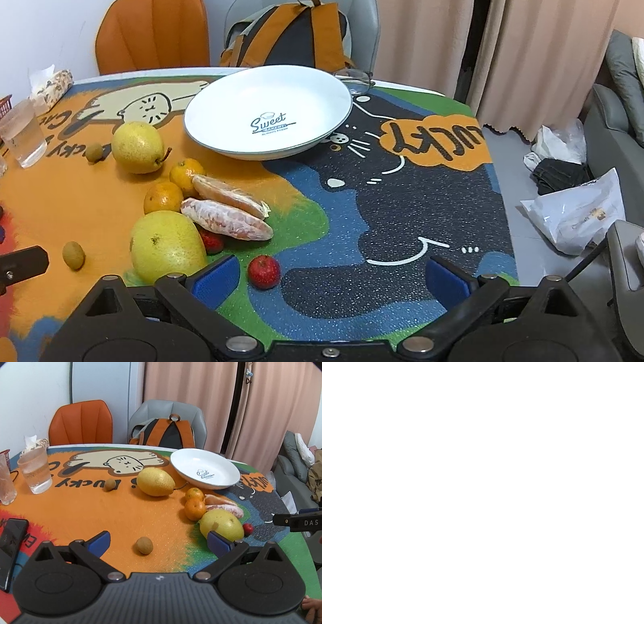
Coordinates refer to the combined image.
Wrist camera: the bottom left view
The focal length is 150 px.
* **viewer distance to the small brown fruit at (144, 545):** 8.6in.
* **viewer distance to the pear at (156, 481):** 11.8in.
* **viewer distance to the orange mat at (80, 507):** 11.4in.
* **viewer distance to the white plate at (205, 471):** 17.1in.
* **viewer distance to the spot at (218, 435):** 58.9in.
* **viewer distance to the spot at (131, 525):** 10.7in.
